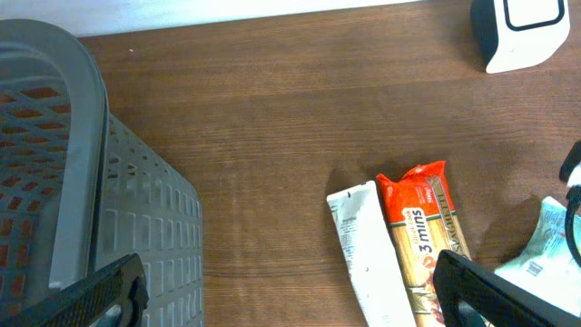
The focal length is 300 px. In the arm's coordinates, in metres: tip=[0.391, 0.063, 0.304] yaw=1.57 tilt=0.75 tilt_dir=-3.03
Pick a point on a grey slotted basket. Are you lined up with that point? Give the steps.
Grey slotted basket: pixel (100, 203)
Spot straight below the gripper: (315, 255)
Offset right in the image ≈ -0.101 m
Offset up in the image ≈ 0.028 m
Image right, in the arm's axes = (cos(yaw), sin(yaw)) = (cos(1.57), sin(1.57)) = (0.001, 1.000)
Image up, in the arm's axes = (-sin(yaw), cos(yaw)) = (-1.000, 0.001)
Move = offset right × image right + offset up × image up = -0.101 × (0.001, 1.000) + 0.028 × (-1.000, 0.001) = (-0.028, -0.101) m
Goal = tip + move = (0.391, 0.063) + (-0.028, -0.101) = (0.363, -0.038) m
Distance to move = √((-0.028)² + (-0.101)²) = 0.105 m
Lined up (within 0.02 m)? 0.105 ≥ 0.02, so no
